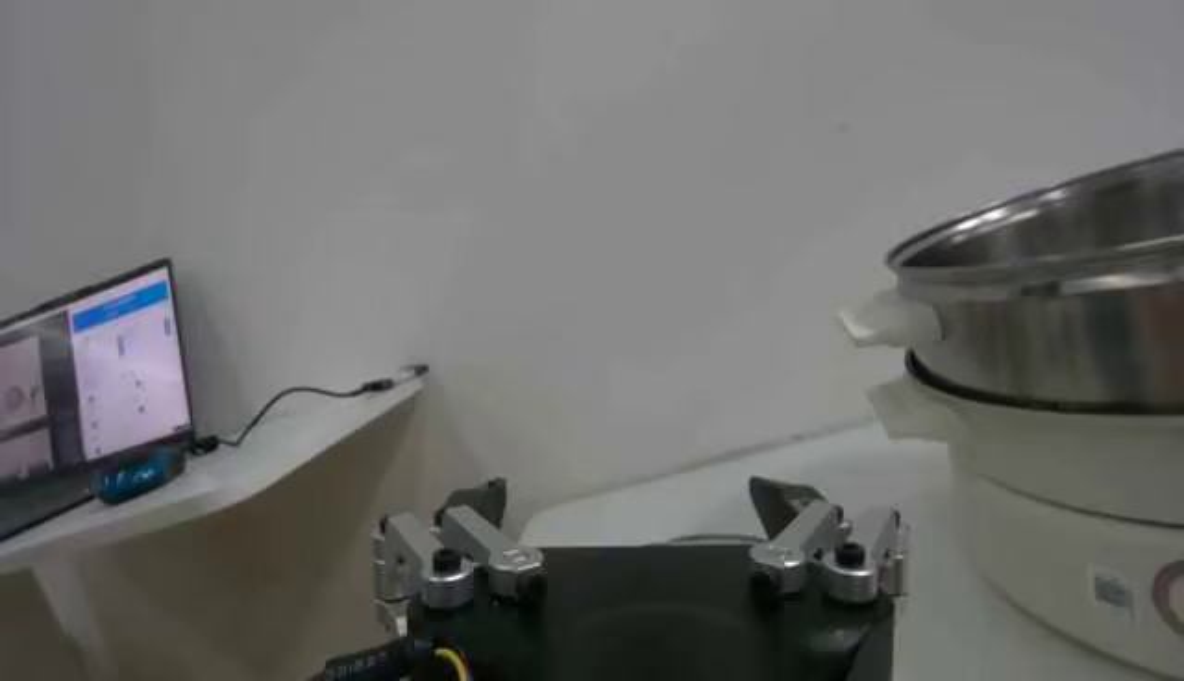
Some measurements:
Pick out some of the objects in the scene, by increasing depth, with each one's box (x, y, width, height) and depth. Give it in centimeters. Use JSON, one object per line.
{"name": "stainless steel steamer basket", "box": [840, 150, 344, 263], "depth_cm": 25.3}
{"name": "white electric steamer pot", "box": [840, 152, 344, 527], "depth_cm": 26.8}
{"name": "laptop", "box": [0, 259, 194, 280], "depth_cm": 78.1}

